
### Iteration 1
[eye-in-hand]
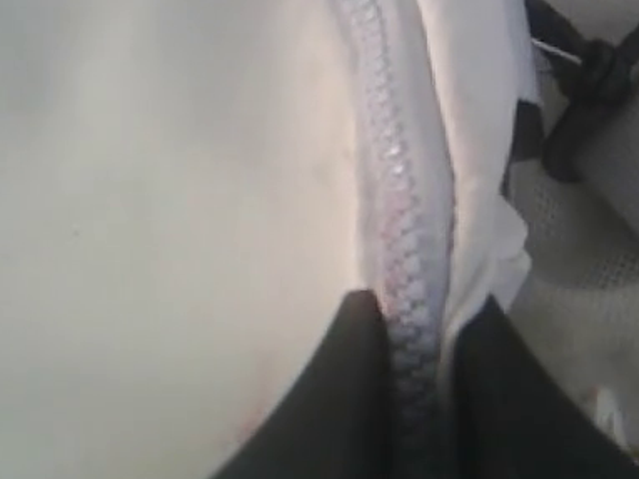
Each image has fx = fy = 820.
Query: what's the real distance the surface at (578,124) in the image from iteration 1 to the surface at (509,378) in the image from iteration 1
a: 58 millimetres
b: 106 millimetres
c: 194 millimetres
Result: b
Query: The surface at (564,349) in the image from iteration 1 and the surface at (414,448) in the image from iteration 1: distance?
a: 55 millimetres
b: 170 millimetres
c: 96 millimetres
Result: c

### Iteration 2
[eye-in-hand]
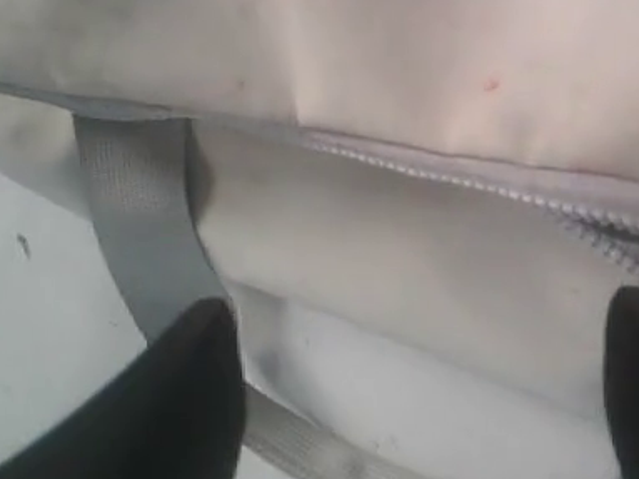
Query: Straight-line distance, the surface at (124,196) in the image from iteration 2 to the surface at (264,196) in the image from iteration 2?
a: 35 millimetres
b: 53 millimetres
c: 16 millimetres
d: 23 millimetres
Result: b
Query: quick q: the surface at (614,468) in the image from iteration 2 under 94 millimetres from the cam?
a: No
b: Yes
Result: a

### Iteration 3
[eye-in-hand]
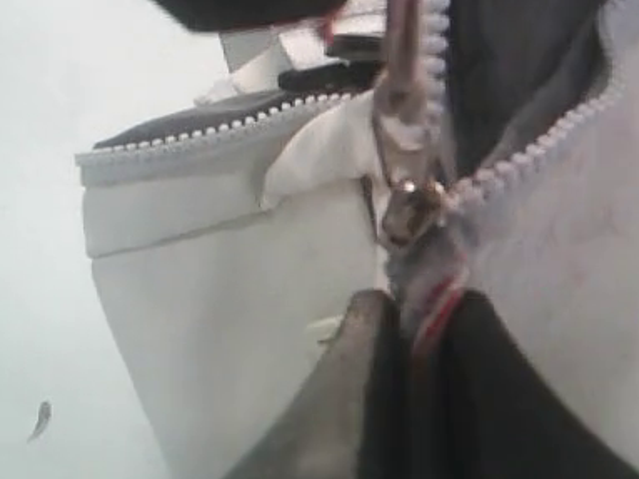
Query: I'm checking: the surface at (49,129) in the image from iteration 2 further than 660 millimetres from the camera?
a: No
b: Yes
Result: a
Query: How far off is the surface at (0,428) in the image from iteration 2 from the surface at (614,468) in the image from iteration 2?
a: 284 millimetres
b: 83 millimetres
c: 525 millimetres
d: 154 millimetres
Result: a
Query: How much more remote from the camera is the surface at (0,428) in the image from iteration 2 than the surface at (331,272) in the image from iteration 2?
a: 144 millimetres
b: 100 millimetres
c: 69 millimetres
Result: a
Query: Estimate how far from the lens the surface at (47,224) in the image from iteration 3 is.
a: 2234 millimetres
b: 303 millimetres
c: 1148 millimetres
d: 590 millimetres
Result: b
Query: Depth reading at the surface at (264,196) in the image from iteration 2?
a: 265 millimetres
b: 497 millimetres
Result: a
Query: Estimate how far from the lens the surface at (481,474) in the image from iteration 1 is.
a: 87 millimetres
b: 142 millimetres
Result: a
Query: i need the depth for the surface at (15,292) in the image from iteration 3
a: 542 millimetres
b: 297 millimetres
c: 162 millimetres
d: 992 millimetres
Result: b
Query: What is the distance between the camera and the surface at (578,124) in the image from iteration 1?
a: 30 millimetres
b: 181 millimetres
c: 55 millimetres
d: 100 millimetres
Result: b
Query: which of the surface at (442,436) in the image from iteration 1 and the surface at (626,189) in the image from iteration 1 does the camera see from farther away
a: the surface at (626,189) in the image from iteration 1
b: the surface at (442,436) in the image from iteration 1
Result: a
